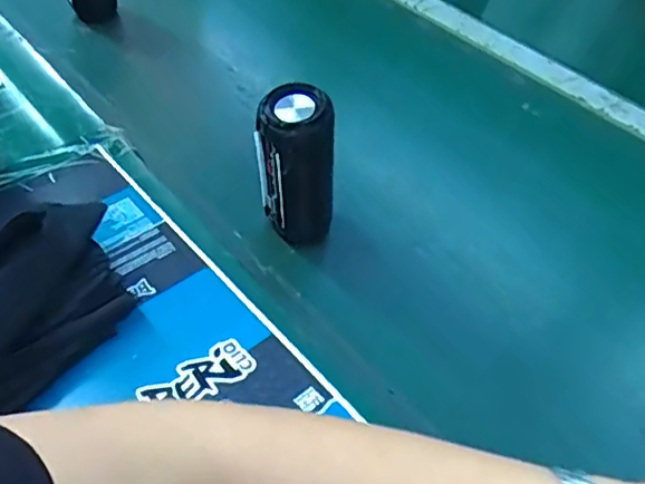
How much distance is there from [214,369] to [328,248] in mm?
162

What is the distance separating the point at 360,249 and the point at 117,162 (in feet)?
0.865

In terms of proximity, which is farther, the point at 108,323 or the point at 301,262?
the point at 301,262

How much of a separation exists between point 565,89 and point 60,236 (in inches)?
23.76

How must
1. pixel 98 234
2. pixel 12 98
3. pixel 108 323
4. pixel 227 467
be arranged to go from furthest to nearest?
pixel 12 98, pixel 98 234, pixel 108 323, pixel 227 467

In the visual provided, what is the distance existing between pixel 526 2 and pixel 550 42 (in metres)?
0.093

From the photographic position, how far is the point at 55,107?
29.75 inches

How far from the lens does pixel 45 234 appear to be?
0.471 meters

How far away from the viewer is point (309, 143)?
0.504 m

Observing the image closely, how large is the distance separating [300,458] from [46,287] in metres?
0.261

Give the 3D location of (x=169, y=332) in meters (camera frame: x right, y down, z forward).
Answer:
(-0.121, 0.072, 0.496)

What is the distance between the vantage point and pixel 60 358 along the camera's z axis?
0.457 meters

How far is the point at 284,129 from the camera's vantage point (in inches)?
19.10

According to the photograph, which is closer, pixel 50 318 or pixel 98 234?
pixel 50 318

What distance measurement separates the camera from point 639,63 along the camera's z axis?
37.27 inches

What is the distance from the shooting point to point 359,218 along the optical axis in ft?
1.927

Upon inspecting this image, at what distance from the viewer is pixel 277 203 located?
0.548 metres

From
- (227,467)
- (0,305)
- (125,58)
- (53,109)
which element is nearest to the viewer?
(227,467)

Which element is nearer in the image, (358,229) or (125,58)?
(358,229)

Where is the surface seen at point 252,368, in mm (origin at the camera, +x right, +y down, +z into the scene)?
(-53, 97, 482)

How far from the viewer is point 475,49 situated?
81.7 cm

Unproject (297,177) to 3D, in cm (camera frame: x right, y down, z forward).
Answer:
(-2.1, -5.4, 52.8)

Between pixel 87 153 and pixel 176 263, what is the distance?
0.542ft
